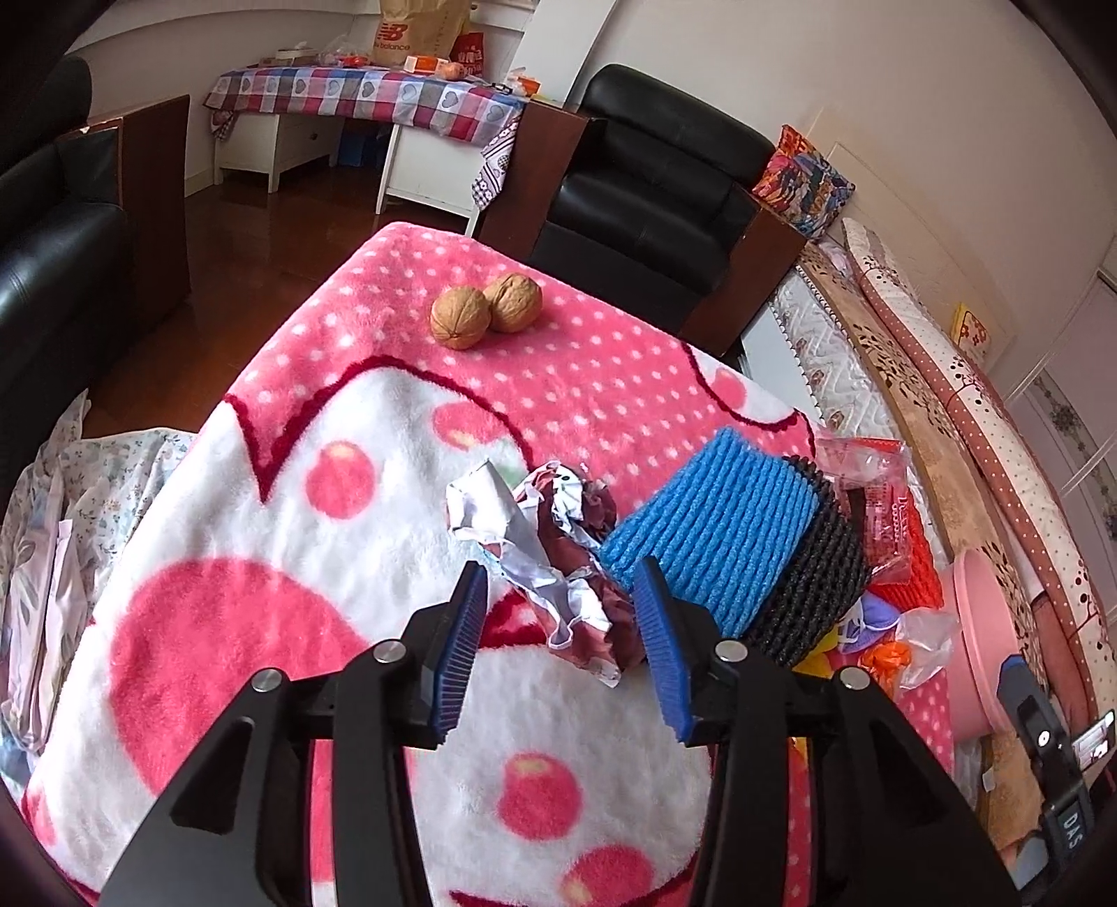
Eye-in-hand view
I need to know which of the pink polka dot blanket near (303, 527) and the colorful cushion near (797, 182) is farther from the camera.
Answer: the colorful cushion
